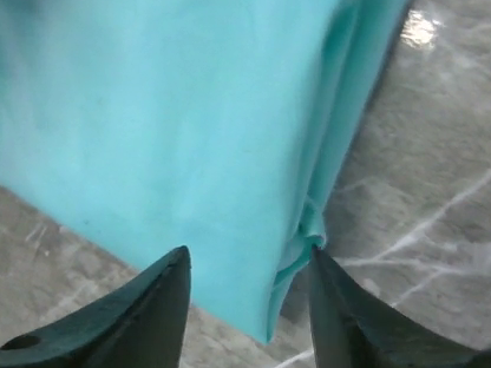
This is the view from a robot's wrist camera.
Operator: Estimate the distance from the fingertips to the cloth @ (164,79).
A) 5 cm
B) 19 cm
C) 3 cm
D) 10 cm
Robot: D
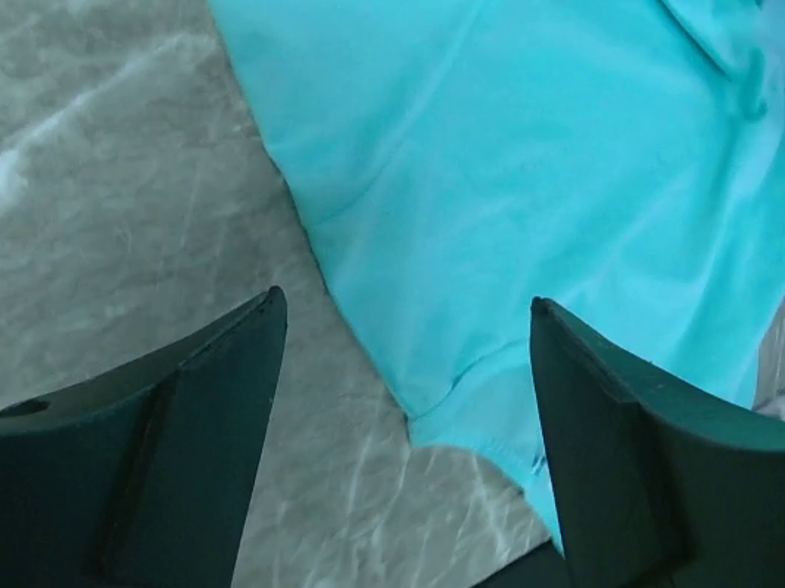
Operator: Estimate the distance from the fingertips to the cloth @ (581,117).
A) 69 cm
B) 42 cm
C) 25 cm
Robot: C
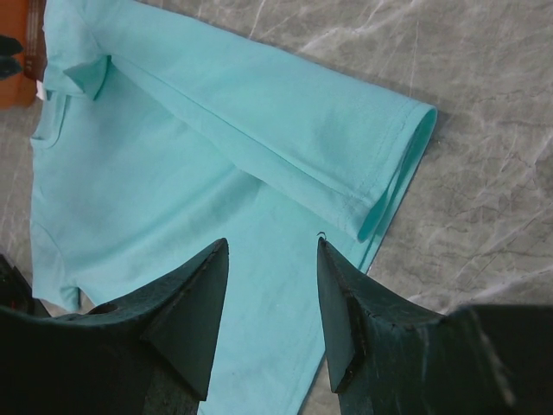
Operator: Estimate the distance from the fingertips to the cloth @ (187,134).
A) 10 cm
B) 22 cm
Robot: B
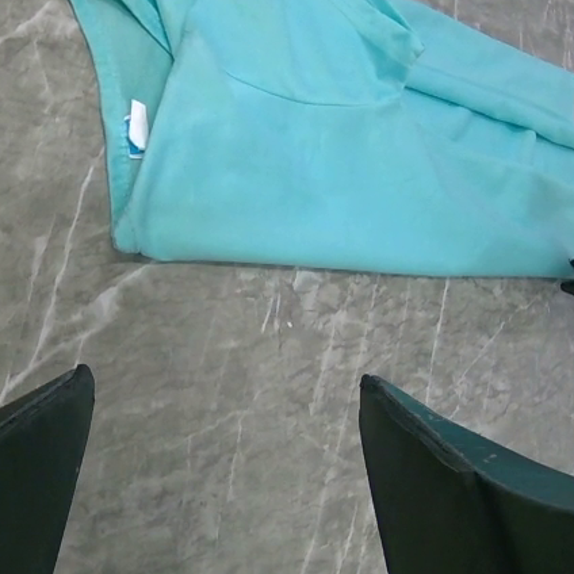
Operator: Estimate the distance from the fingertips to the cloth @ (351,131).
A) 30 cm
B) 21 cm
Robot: A
